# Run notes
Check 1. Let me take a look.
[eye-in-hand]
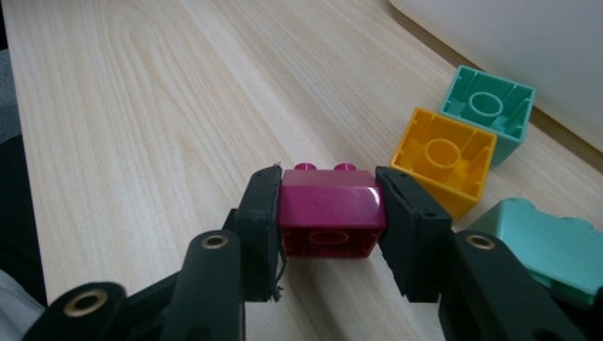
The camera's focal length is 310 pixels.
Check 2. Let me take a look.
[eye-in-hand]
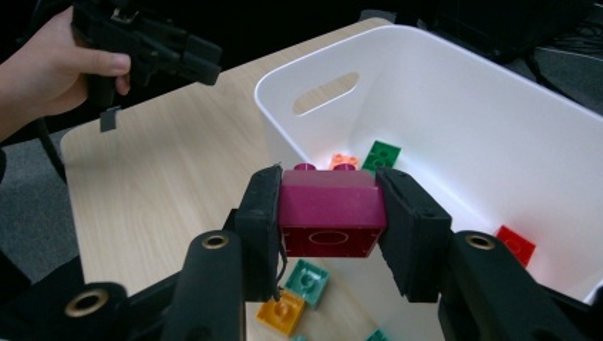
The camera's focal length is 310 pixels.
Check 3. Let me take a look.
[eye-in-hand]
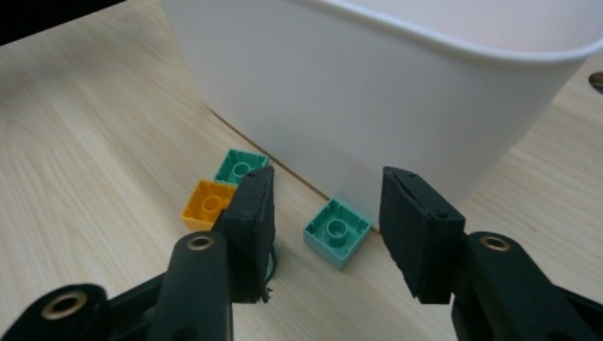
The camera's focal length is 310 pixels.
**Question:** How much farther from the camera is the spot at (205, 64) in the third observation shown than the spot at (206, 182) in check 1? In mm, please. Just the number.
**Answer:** 86

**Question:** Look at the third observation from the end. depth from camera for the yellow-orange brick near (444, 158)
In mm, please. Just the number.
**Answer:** 117

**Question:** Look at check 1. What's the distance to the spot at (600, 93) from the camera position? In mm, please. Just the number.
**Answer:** 115

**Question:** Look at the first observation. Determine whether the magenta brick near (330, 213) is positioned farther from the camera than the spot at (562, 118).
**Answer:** no

